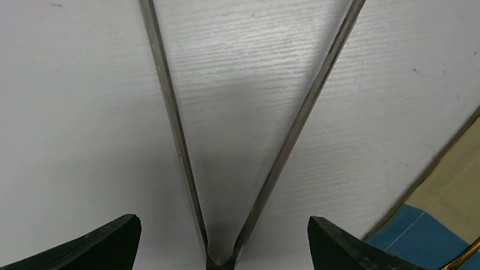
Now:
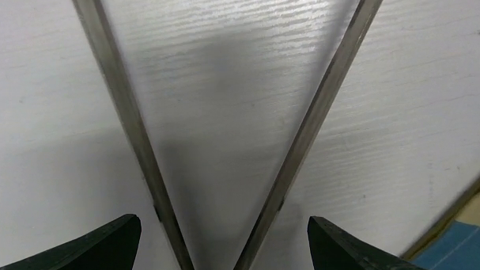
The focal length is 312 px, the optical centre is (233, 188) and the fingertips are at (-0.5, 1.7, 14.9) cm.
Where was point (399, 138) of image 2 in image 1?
[362, 141]
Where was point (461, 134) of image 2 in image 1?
[407, 139]
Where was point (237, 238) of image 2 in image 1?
[238, 217]
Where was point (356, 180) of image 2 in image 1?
[331, 171]
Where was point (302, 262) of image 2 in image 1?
[289, 237]
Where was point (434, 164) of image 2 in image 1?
[389, 161]
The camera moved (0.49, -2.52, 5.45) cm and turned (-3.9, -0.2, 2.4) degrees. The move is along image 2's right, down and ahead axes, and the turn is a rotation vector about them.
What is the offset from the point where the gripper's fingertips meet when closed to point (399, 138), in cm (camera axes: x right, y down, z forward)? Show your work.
In image 1: (362, 141)
Lens distortion: small
Without the rotation = (362, 141) rotated by (3.9, 0.2, -2.4) degrees = (362, 113)
Parallax in x = 362 − 399 = -37 px
Pixels from centre = 362 − 233 = 129 px
Depth = (focal length × move right − pixels from centre × move ahead) / parallax = (312 × 0.49 − 129 × 5.45) / (-37) = (152.88 − 703.05) / (-37) = -550.17 / (-37) = 14.9 cm
Right of the camera = (x − centre x) × depth / focal length = (399 − 233) × 14.9 / 312 = 7.9 cm
Down from the camera = (y − centre y) × depth / focal length = (138 − 188) × 14.9 / 312 = -2.4 cm
From the fingertips = (right, down, depth) − fingertips = (7.9, -2.4, 14.9) − (-0.5, 1.7, 14.9) = (8.4, -4.1, 0.0) cm
Between the fingers? no
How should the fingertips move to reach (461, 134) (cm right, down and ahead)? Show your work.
In image 1: (407, 139)
Lens distortion: small
Without the rotation = (407, 139) rotated by (3.9, 0.2, -2.4) degrees = (408, 109)
Parallax in x = 408 − 461 = -53 px
Pixels from centre = 408 − 233 = 175 px
Depth = (focal length × move right − pixels from centre × move ahead) / parallax = (312 × 0.49 − 175 × 5.45) / (-53) = (152.88 − 953.75) / (-53) = -800.87 / (-53) = 15.1 cm
Right of the camera ≈ 11.2 cm
Down from the camera ≈ -2.7 cm
From the fingertips = (right, down, depth) − fingertips = (11.2, -2.7, 15.1) − (-0.5, 1.7, 14.9) = (11.7, -4.4, 0.2) cm
Between the fingers? no
